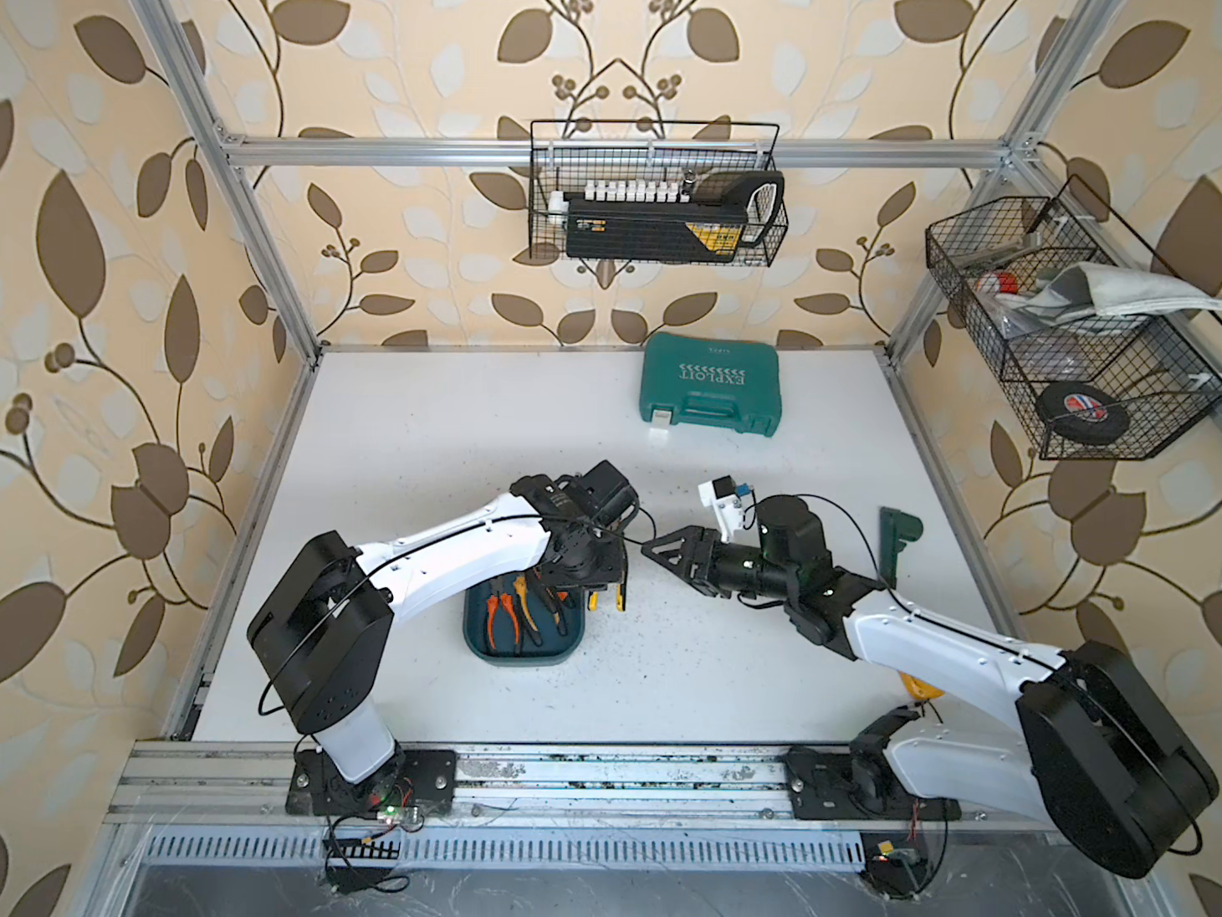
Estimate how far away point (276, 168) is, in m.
0.98
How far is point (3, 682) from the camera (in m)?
0.60
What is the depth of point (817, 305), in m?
1.19
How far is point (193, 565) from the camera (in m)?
0.86
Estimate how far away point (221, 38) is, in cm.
83.9
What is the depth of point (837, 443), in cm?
110.2
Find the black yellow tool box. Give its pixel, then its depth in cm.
(708, 227), 85.3 cm
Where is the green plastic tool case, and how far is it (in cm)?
(685, 379), 112.2 cm
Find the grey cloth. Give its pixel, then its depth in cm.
(1085, 290), 65.1 cm
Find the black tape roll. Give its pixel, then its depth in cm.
(1082, 414), 73.3 cm
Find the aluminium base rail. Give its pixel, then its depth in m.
(505, 791), 0.762 m
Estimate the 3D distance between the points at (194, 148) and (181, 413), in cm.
39.4
